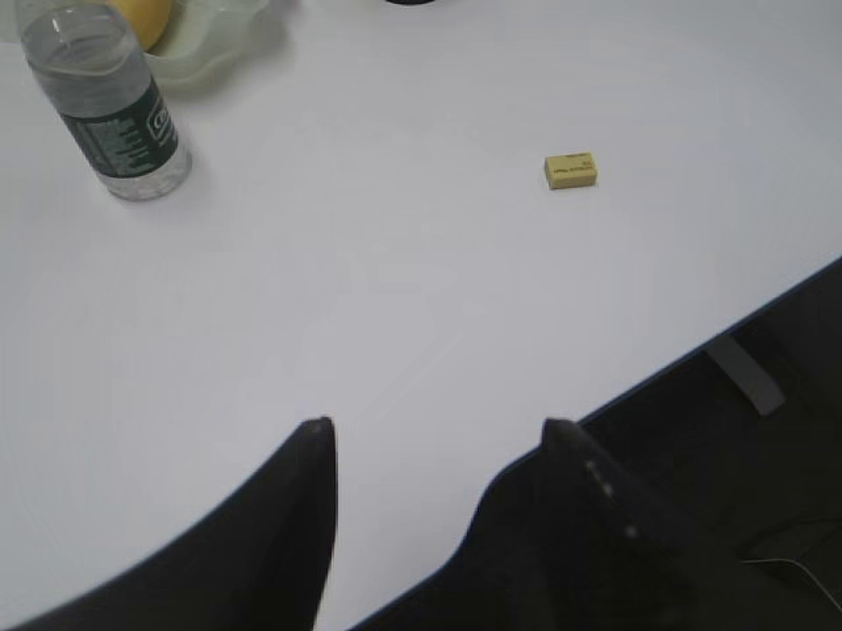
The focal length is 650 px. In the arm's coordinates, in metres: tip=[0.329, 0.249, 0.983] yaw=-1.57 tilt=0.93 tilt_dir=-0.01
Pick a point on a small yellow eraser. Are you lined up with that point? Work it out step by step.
Small yellow eraser: pixel (569, 171)
Going straight down, the gripper lands at: (422, 620)
Error right in the picture ≈ 0.098 m
Error up in the picture ≈ 0.271 m
Picture right, in the arm's axes = (cos(yaw), sin(yaw)) = (cos(-1.57), sin(-1.57)) = (0.001, -1.000)
Picture up, in the arm's axes = (-sin(yaw), cos(yaw)) = (1.000, 0.001)
Move = error right × picture right + error up × picture up = 0.098 × (0.001, -1.000) + 0.271 × (1.000, 0.001) = (0.271, -0.098) m
New position = tip + move = (0.329, 0.249) + (0.271, -0.098) = (0.600, 0.151) m
Length of the move = √(0.271² + (-0.098)²) = 0.288 m
Lined up (within 0.02 m)? 0.288 ≥ 0.02, so no
